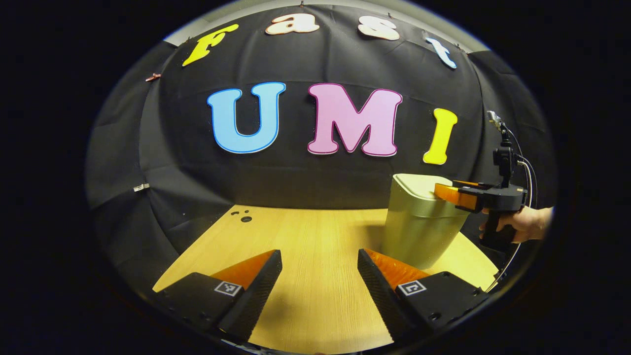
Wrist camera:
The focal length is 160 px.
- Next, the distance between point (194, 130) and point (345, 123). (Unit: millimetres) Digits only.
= 635
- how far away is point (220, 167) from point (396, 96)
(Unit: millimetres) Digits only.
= 795
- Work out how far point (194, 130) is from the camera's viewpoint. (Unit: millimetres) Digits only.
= 497
